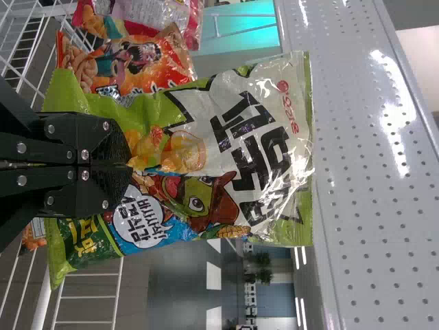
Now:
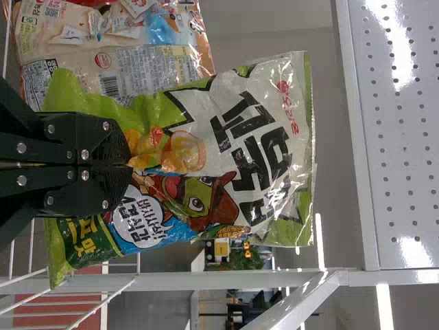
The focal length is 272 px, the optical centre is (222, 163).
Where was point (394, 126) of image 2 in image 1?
[354, 233]
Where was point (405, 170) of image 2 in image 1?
[368, 277]
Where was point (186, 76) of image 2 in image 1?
hidden
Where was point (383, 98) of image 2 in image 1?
[341, 207]
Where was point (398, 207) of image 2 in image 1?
[366, 319]
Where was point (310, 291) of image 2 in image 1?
out of view
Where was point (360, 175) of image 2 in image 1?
[324, 282]
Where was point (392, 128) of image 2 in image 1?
[352, 235]
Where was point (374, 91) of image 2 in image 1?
[332, 200]
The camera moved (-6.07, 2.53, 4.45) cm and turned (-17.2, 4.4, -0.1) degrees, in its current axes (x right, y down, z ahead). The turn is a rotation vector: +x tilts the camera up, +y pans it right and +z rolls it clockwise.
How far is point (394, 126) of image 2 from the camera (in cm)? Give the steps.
Same point in image 1: (354, 233)
Lens distortion: small
Corrected for the turn = (354, 233) rotated by (17.2, -4.4, 0.1) degrees = (325, 149)
Shift in x = 325 - 394 = -69 px
Pixels from centre = 325 - 222 = 103 px
Depth = (focal length × move right - pixels from centre × move ahead) / shift = (272 × (-6.07) - 103 × 4.45) / (-69) = (-1651.04 - 458.35) / (-69) = -2109.39 / (-69) = 30.6 cm
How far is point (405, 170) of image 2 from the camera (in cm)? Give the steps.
Same point in image 1: (368, 277)
Lens distortion: small
Corrected for the turn = (368, 277) rotated by (17.2, -4.4, 0.1) degrees = (333, 187)
Shift in x = 333 - 405 = -72 px
Pixels from centre = 333 - 222 = 111 px
Depth = (focal length × move right - pixels from centre × move ahead) / shift = (272 × (-6.07) - 111 × 4.45) / (-72) = (-1651.04 - 493.95) / (-72) = -2144.99 / (-72) = 29.8 cm
